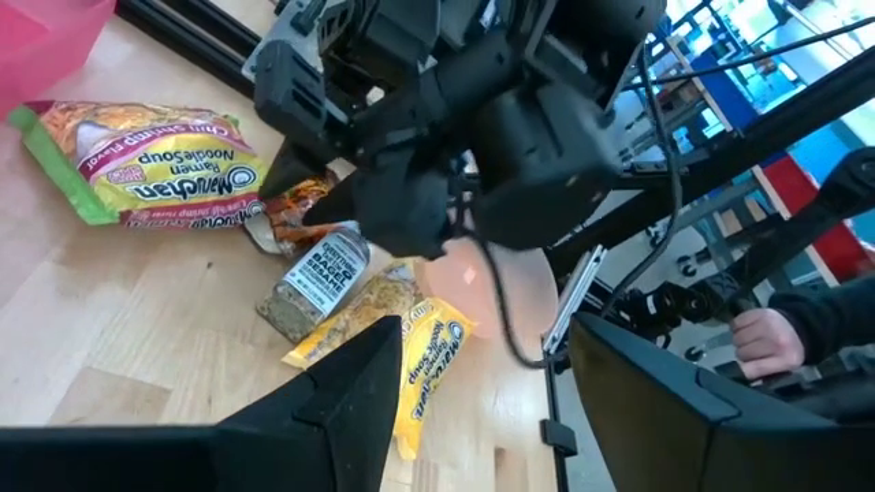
Q: Distance, please: fingertips to the seasoning jar at pixel (316, 279).
A: roughly 242 millimeters
